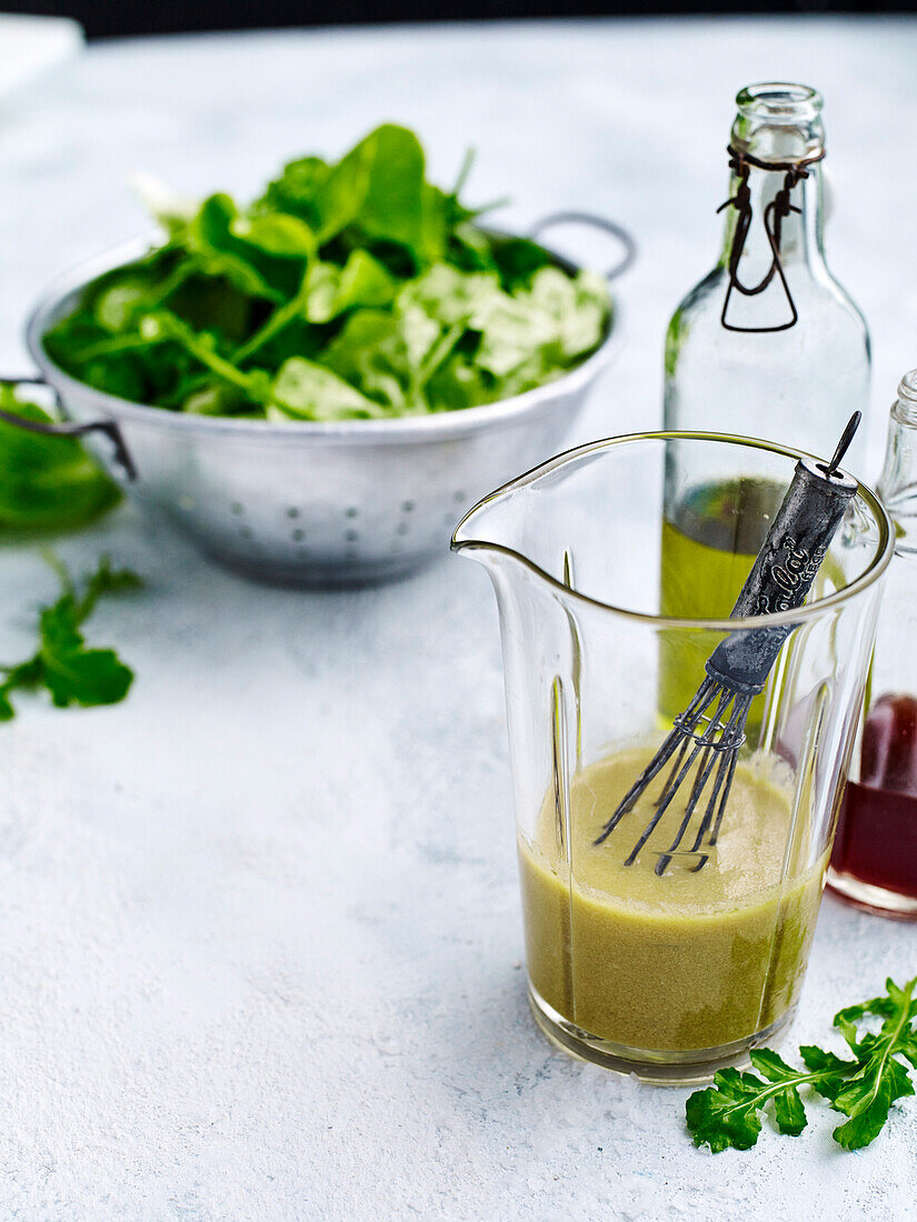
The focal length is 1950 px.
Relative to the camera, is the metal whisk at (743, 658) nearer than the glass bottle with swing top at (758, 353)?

Yep

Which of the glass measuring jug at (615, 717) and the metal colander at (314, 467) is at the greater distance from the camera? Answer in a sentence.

Comparing the metal colander at (314, 467) and the glass measuring jug at (615, 717), the more distant object is the metal colander.

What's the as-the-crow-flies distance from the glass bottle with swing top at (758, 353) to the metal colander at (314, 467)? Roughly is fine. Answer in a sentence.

Taking depth into account, the glass bottle with swing top at (758, 353) and the metal colander at (314, 467) are 17 cm apart.

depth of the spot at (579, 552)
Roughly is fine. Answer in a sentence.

The range from the camera to the spot at (579, 552) is 60 cm.

